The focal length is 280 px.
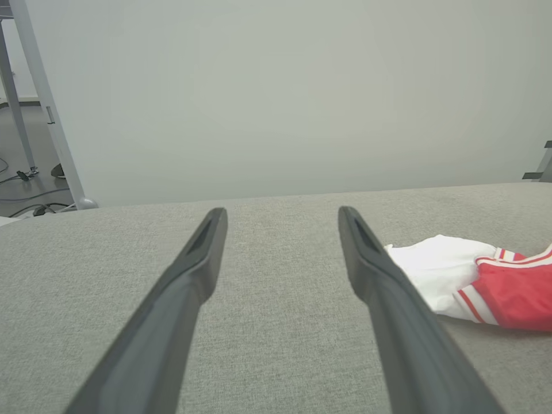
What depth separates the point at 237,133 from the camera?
1.856ft

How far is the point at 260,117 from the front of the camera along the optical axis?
1.813 ft

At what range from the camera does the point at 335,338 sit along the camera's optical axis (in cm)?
22.0

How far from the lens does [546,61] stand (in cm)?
55.3

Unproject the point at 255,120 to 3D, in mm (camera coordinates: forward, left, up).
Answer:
(555, 41, 174)

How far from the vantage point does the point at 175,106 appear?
1.725ft

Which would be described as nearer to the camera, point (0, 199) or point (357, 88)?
point (357, 88)

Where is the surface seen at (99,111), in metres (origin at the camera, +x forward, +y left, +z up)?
(0.515, 0.336, 0.182)

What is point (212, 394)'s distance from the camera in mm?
184

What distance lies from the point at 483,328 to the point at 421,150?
487 millimetres

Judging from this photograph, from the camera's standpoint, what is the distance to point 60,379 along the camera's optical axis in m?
0.186

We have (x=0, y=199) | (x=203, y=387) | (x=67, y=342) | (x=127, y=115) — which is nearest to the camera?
(x=203, y=387)

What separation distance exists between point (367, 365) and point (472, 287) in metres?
0.120

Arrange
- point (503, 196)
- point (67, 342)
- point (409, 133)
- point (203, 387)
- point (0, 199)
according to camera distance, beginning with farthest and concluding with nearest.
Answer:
point (0, 199)
point (409, 133)
point (503, 196)
point (67, 342)
point (203, 387)

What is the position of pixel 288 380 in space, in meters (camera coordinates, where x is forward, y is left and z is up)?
(0.194, -0.008, -0.118)

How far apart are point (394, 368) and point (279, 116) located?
1.769 ft

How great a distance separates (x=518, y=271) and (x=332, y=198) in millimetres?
230

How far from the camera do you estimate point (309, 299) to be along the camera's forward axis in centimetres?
24.9

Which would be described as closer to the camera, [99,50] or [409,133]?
[99,50]

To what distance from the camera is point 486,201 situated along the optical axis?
1.412ft

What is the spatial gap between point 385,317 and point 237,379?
6.33 inches

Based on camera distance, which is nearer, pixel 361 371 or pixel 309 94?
pixel 361 371

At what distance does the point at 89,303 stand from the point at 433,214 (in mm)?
411
